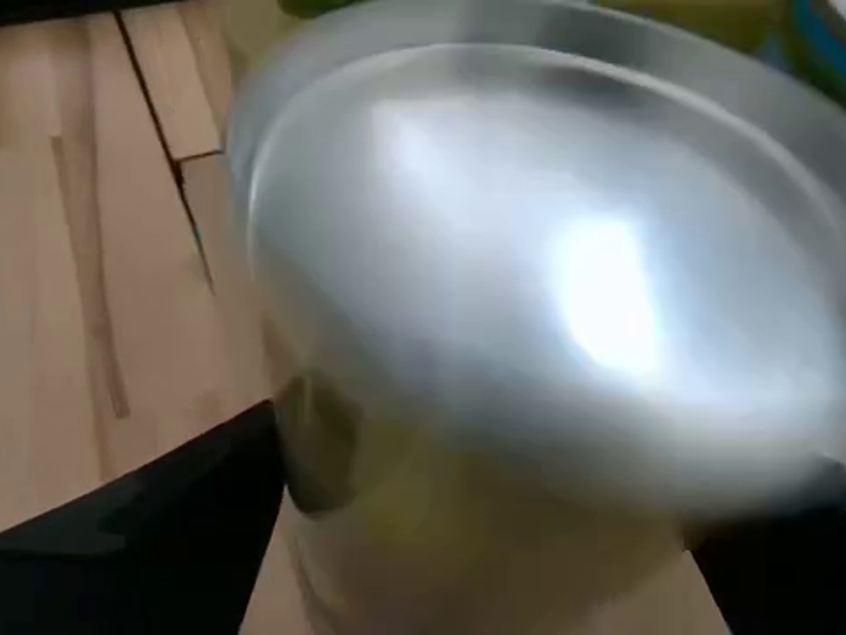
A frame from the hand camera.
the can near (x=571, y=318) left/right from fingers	right by 0.4 inches
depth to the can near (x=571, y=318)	3.2 inches
